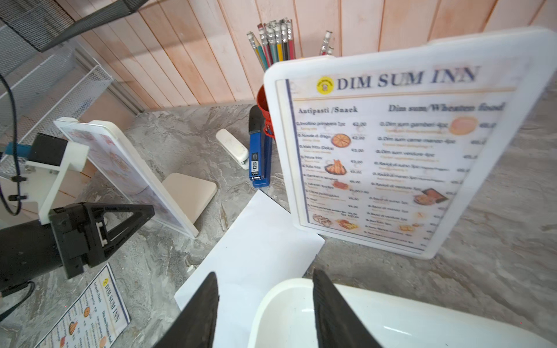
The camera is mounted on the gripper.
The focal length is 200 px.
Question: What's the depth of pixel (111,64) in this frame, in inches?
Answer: 24 inches

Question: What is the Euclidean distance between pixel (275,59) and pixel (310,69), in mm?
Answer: 147 millimetres

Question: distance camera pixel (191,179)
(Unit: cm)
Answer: 44 centimetres

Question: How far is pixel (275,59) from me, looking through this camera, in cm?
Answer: 28 centimetres

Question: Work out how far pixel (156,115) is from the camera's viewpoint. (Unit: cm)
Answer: 66 centimetres

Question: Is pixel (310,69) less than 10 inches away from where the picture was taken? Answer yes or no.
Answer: yes

